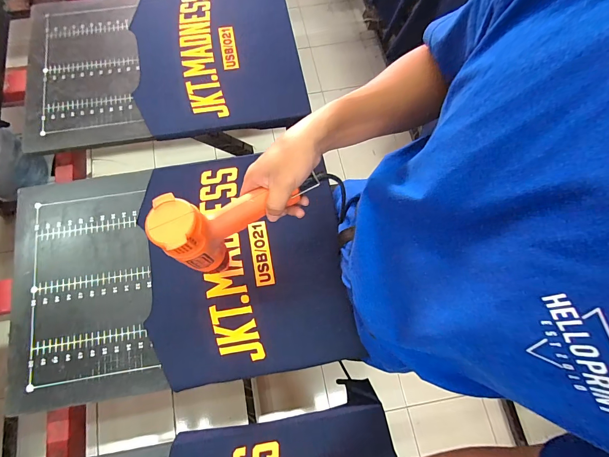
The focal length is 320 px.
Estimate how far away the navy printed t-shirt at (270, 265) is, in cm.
57.0
